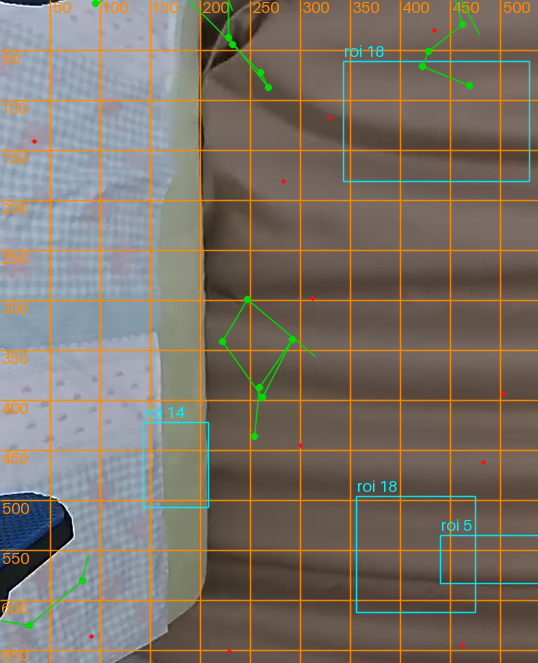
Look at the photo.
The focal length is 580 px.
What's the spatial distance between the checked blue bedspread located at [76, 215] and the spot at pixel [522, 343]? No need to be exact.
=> 28 inches
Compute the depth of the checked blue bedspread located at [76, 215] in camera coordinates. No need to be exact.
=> 32 inches
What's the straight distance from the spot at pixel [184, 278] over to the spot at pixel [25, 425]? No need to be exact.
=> 17 inches
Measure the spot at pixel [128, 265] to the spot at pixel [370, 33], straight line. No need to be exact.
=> 22 inches
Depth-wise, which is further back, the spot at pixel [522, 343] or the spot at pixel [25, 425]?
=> the spot at pixel [522, 343]
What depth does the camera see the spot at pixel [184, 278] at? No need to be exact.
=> 41 inches
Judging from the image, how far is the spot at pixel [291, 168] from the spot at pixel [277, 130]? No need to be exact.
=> 3 inches
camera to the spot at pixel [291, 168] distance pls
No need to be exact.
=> 39 inches
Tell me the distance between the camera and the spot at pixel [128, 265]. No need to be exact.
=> 36 inches
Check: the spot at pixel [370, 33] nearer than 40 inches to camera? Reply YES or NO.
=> YES
